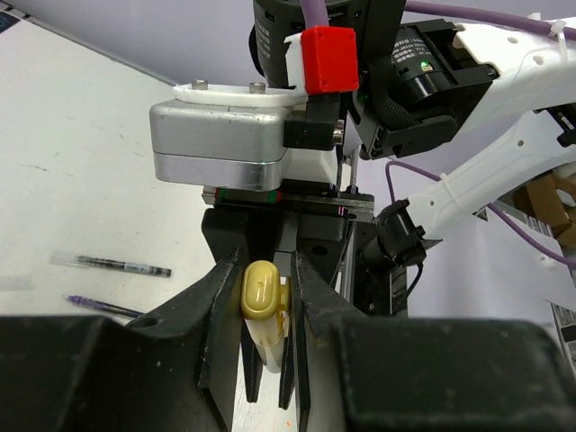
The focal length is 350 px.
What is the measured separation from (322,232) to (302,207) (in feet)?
0.05

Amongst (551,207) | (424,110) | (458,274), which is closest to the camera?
(424,110)

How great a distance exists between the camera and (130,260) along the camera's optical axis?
1.515 ft

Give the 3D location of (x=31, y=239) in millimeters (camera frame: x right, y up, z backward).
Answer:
(-306, -25, -429)

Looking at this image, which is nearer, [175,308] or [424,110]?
[175,308]

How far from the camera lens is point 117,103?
593mm

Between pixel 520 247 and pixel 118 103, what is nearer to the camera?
pixel 118 103

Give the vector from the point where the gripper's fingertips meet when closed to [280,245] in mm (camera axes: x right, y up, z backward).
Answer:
(5, 3, -34)

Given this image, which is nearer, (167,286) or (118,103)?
(167,286)

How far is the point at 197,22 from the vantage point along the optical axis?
2.041ft

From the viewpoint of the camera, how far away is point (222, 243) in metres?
0.16

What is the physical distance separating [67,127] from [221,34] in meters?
0.31

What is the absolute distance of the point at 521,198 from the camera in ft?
7.20

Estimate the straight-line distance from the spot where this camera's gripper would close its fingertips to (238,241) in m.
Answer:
0.02

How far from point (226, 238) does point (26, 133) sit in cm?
49.9

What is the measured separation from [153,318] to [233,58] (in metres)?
0.67

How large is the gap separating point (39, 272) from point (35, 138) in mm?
212

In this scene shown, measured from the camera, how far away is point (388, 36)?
18.0 centimetres

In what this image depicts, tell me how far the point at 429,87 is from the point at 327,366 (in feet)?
0.68

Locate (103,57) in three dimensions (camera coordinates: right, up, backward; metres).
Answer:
(-0.325, 0.298, -0.642)

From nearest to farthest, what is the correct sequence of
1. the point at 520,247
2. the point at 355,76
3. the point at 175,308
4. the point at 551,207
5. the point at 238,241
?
the point at 175,308
the point at 355,76
the point at 238,241
the point at 520,247
the point at 551,207

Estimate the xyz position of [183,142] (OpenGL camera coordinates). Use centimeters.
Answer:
(-3.0, 2.3, -10.7)

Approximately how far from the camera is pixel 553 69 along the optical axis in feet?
0.79

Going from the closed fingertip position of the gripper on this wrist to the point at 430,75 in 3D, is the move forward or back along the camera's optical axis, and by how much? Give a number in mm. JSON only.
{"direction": "forward", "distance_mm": 66}

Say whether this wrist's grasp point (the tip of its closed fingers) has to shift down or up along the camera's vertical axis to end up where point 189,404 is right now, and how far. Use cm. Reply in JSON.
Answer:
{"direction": "down", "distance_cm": 1.9}

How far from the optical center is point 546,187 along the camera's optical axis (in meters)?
2.09

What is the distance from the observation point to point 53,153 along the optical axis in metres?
0.50
